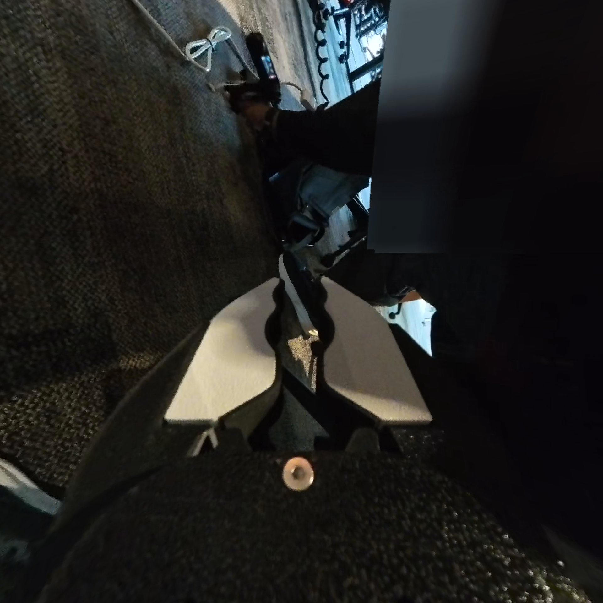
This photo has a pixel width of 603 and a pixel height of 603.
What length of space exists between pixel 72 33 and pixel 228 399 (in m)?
0.660

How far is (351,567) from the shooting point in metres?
0.039

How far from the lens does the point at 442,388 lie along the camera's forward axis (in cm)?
7.0

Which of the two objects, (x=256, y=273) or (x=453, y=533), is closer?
(x=453, y=533)

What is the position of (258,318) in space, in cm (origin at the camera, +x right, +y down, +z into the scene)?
(-1.6, 0.7, 9.6)

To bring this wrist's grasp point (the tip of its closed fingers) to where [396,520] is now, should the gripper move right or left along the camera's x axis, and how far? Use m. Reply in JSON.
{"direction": "right", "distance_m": 0.017}

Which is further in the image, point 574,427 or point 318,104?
point 318,104

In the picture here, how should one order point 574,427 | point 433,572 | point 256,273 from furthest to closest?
point 256,273 > point 574,427 > point 433,572

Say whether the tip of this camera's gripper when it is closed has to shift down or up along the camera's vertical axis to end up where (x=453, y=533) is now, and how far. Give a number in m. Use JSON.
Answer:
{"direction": "down", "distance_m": 0.049}

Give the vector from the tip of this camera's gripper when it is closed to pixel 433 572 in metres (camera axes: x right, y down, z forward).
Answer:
(0.021, 0.052, -0.105)

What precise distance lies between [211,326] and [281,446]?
0.718 metres

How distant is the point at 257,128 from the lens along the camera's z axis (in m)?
0.669

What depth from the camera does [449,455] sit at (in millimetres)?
56

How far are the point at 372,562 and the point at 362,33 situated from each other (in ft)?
14.957

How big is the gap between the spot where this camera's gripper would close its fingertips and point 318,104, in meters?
2.029

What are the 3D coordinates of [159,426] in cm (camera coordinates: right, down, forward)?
(-3.4, 3.0, 6.1)

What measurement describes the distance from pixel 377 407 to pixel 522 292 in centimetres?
34.5

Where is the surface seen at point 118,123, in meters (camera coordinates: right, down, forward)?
(-0.320, -0.311, 0.442)

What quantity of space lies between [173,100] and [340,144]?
1.262ft

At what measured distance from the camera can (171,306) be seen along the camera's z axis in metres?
0.476

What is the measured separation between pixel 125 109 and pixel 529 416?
76.9cm

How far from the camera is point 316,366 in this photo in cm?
92.1

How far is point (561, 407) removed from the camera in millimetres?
257

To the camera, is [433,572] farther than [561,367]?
No

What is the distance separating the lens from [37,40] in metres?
0.359

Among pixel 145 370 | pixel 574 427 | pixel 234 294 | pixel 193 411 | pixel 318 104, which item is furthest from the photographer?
pixel 318 104

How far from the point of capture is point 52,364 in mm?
319
